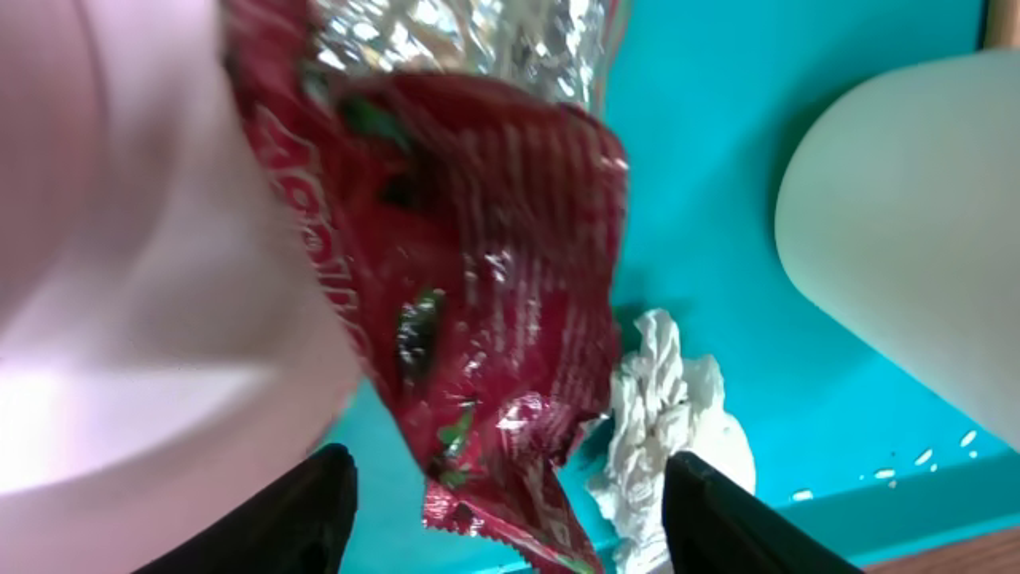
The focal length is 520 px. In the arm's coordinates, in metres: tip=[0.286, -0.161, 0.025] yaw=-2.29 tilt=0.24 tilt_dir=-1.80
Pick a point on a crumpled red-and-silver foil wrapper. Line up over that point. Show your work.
Crumpled red-and-silver foil wrapper: pixel (477, 273)
Spot straight below the gripper: (506, 471)
Offset right in the picture ≈ -0.007 m
Offset up in the picture ≈ 0.041 m
Picture right, in the arm's axes = (cos(yaw), sin(yaw)) = (cos(-2.29), sin(-2.29)) = (-0.659, -0.752)
Picture up, in the arm's axes = (-sin(yaw), cos(yaw)) = (0.752, -0.659)
Move = offset right × picture right + offset up × picture up = -0.007 × (-0.659, -0.752) + 0.041 × (0.752, -0.659) = (0.035, -0.022) m
Target = tip + move = (0.286, -0.161) + (0.035, -0.022) = (0.321, -0.183) m
Length of the move = √(0.035² + (-0.022)²) = 0.041 m
Already lined up (within 0.02 m)? 0.041 ≥ 0.02, so no
